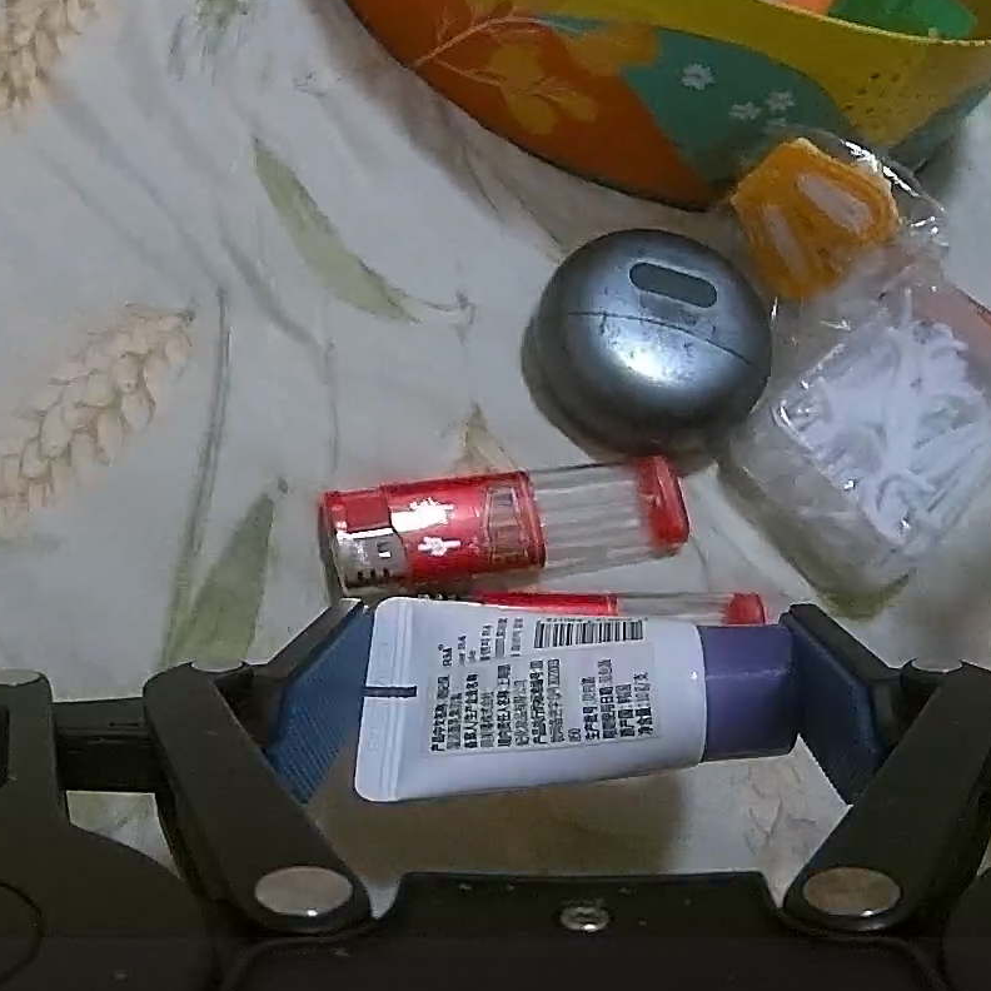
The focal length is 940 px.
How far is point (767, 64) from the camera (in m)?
0.24
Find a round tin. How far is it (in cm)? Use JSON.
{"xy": [652, 20], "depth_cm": 23.3}
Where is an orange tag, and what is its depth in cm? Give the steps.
Pixel: (815, 214)
Opposite edges: (766, 156), (853, 269)
Size in pixels = sqrt((853 - 766)^2 + (269 - 156)^2) = 143 px
True size ≈ 4.0 cm
Distance from the camera = focal length * true size / size in pixels = 940 * 4.0 / 143 = 26.3 cm
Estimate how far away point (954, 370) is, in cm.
26.9
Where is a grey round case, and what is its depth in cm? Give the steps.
Pixel: (652, 345)
Opposite edges: (552, 275), (746, 413)
Size in pixels = sqrt((746 - 552)^2 + (413 - 275)^2) = 238 px
True size ≈ 6.3 cm
Distance from the camera = focal length * true size / size in pixels = 940 * 6.3 / 238 = 24.9 cm
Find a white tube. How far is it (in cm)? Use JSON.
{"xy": [539, 708], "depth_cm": 12.7}
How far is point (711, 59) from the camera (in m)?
0.24
